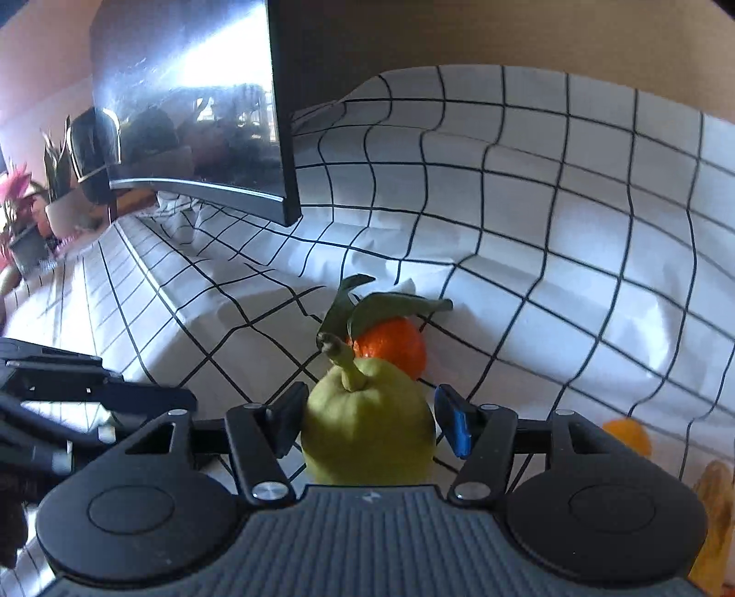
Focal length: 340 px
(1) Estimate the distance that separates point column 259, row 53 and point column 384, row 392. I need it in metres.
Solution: 0.173 m
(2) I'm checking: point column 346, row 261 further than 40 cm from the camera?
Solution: no
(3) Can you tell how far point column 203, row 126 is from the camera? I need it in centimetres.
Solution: 21.0 cm
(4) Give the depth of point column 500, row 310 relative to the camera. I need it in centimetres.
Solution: 18.3 cm
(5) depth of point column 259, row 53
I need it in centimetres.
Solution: 13.6 cm
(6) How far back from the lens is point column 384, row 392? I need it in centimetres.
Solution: 10.8 cm
